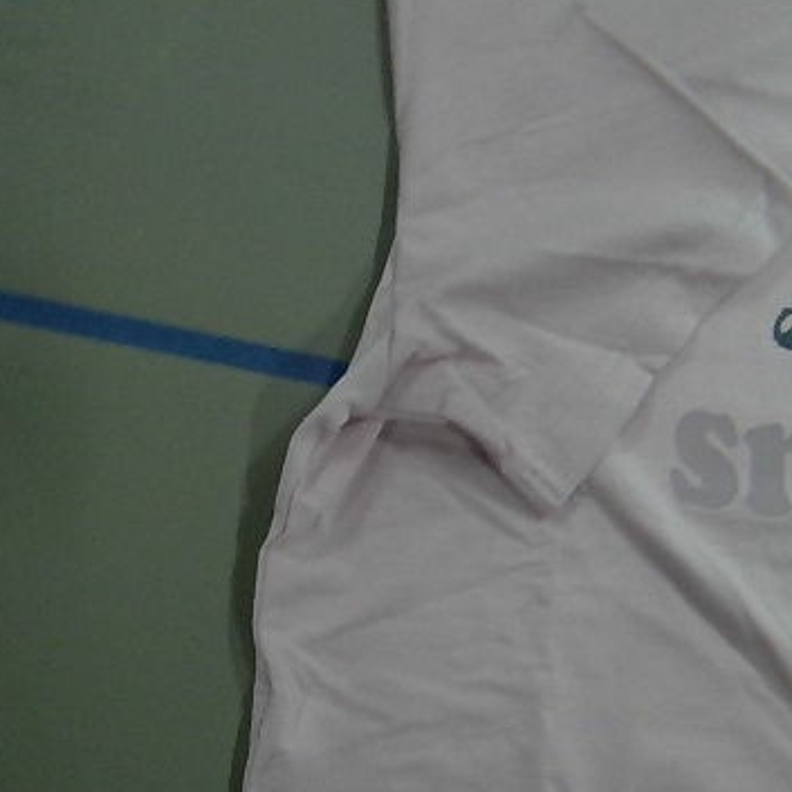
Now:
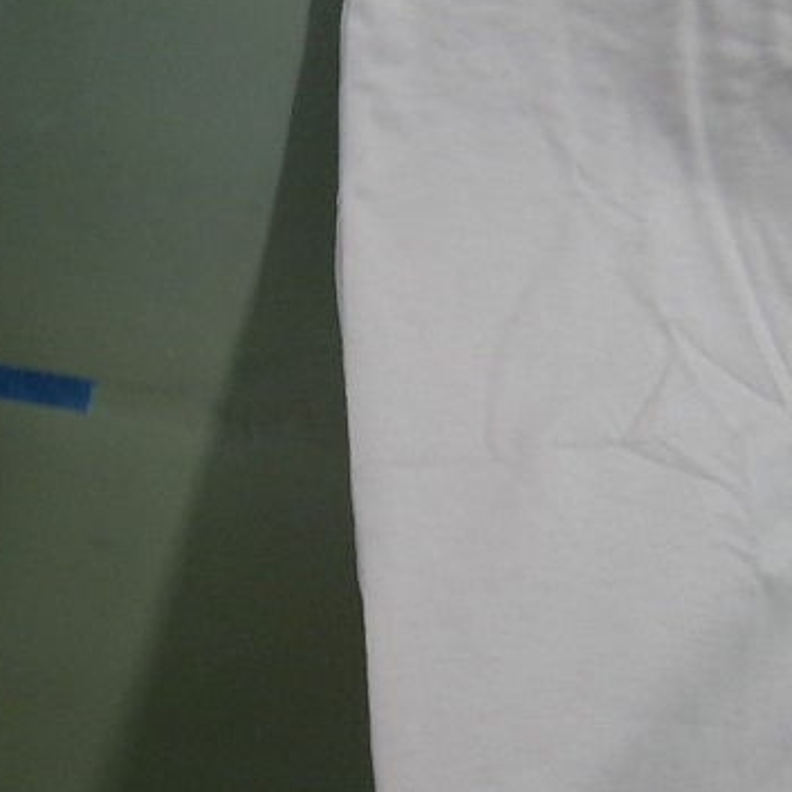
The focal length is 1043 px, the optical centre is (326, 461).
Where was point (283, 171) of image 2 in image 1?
out of view
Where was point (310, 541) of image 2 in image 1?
out of view
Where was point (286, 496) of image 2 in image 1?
out of view
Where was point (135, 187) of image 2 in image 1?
out of view
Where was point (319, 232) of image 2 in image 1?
out of view
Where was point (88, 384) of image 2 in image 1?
out of view
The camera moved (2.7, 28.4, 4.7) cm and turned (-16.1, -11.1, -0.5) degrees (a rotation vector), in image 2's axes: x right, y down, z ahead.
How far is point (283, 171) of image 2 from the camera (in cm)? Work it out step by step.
In image 1: out of view, so can't triangulate
Estimated depth ≈ 30.6 cm
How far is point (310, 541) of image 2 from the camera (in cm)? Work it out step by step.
In image 1: out of view, so can't triangulate
Estimated depth ≈ 31.7 cm
